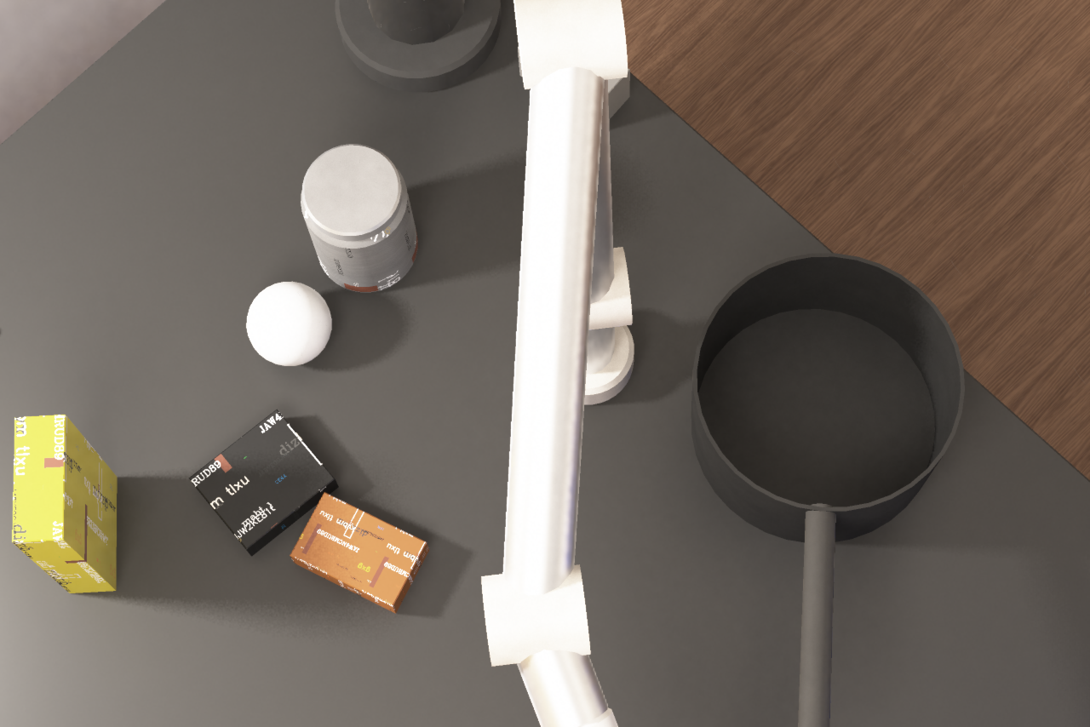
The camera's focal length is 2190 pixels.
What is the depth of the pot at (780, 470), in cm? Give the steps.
Real span ≈ 16.5 cm
Edges: (691, 432), (892, 518)
Apparent span = √((892 − 691)² + (518 − 432)²) = 219 px
Depth = focal length × real span ÷ apparent span = 2190 × 16.5 ÷ 219 = 165.0 cm
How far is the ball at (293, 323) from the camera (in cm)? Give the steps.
Real span ≈ 6.5 cm
Edges: (247, 323), (331, 323)
Apparent span = 331 − 247 = 84 px
Depth = focal length × real span ÷ apparent span = 2190 × 6.5 ÷ 84 = 169.5 cm
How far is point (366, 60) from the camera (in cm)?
179.6
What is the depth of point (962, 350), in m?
2.415
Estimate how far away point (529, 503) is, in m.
1.332
